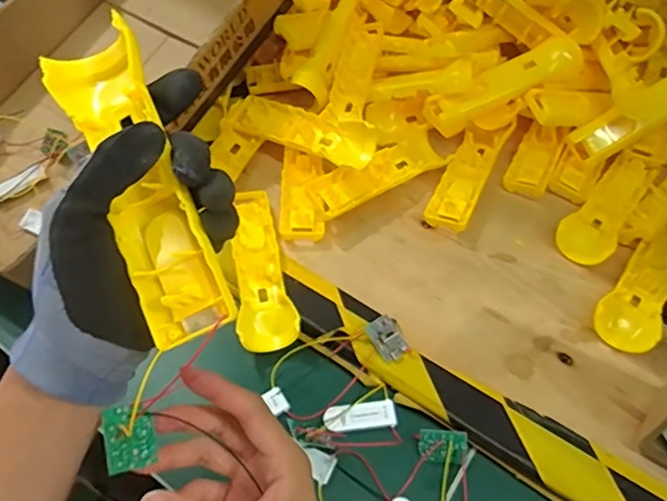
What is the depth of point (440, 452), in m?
0.427
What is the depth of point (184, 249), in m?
0.252
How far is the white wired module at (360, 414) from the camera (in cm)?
44.9
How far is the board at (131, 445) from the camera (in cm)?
30.4
